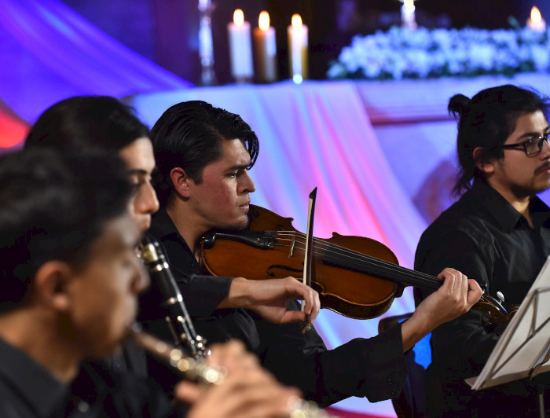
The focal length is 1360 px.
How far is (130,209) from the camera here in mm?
2254

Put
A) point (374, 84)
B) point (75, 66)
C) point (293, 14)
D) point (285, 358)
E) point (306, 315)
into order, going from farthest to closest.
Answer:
point (293, 14), point (374, 84), point (75, 66), point (285, 358), point (306, 315)

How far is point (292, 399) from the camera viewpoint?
1.82m

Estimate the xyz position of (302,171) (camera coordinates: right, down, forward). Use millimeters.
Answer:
(141, -189, 6887)

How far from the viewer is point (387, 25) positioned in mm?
9430

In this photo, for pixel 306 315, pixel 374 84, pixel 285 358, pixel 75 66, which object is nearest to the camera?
pixel 306 315

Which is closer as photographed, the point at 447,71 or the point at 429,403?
the point at 429,403

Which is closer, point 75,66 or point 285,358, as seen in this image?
point 285,358

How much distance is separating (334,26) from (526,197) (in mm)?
4331

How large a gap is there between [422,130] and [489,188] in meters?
2.52

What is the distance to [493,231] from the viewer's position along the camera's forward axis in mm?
4738

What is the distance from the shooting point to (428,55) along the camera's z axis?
24.6ft

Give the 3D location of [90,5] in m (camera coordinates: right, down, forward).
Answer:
(-0.98, -1.09, 7.23)

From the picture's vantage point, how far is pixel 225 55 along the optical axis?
8359 mm

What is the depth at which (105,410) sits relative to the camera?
7.73 ft

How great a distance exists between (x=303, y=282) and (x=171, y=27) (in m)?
4.47

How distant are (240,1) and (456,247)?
4.19m

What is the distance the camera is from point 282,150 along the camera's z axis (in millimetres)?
6852

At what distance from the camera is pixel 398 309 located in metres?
6.85

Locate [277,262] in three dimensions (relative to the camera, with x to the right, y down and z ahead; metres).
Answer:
(0.01, 0.15, 3.85)

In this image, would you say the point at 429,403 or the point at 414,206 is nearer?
the point at 429,403

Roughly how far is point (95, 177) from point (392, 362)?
5.82ft

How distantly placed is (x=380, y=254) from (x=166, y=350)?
2.16 metres
